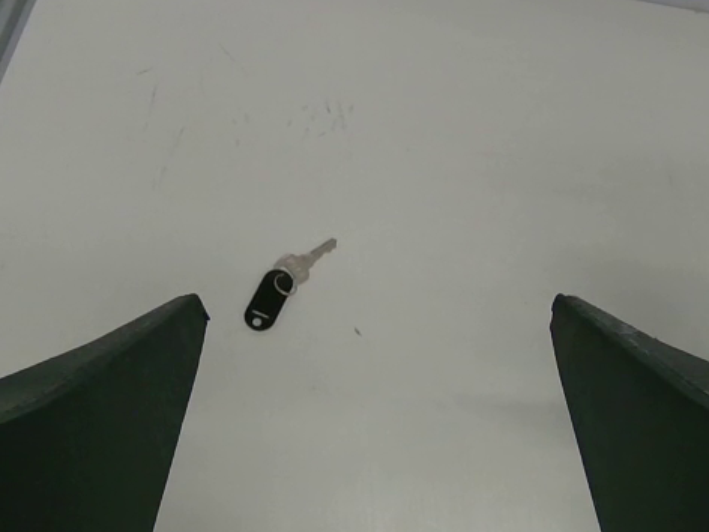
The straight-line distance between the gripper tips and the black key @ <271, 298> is 278 millimeters.
